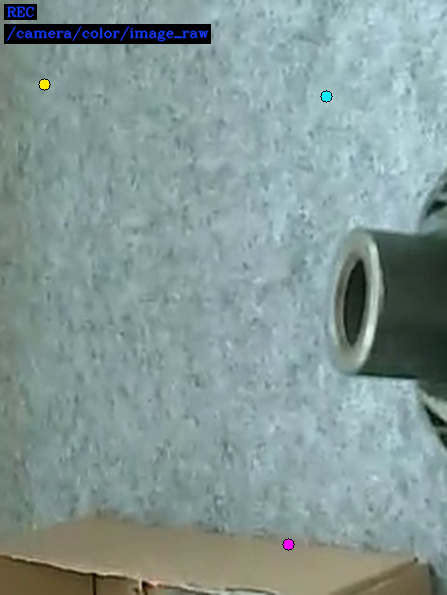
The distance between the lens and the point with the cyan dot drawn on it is 25.9 cm.
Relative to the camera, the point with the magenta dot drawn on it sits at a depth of 27.0 cm.
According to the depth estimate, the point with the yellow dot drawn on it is 35.7 cm from the camera.
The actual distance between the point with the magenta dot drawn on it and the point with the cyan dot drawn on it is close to 13.3 cm.
